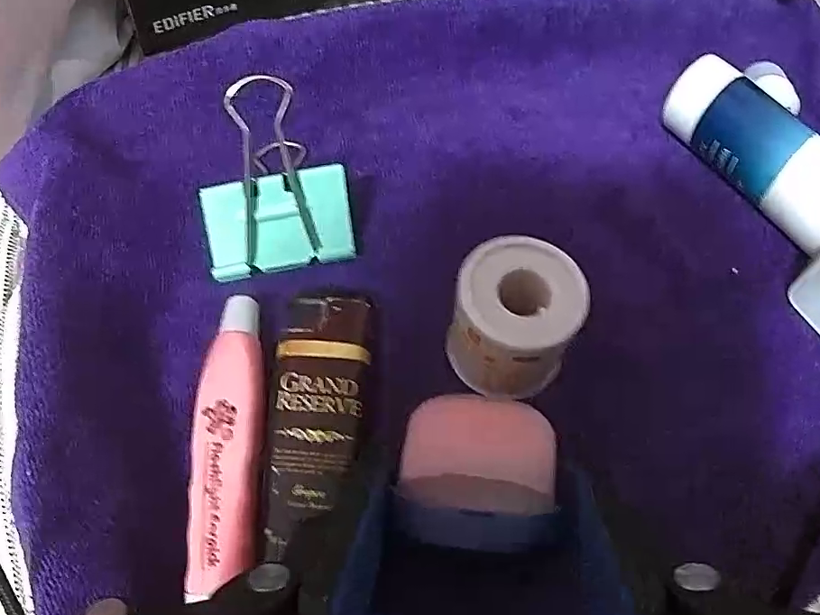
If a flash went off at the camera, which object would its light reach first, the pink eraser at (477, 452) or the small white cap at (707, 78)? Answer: The pink eraser
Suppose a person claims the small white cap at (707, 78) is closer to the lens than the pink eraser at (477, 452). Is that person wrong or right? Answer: Wrong
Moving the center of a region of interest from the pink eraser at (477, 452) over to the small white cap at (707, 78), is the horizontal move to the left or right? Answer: Right
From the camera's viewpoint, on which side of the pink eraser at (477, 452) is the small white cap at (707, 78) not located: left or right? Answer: Left
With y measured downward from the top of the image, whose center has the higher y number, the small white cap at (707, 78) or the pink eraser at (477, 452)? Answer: The pink eraser
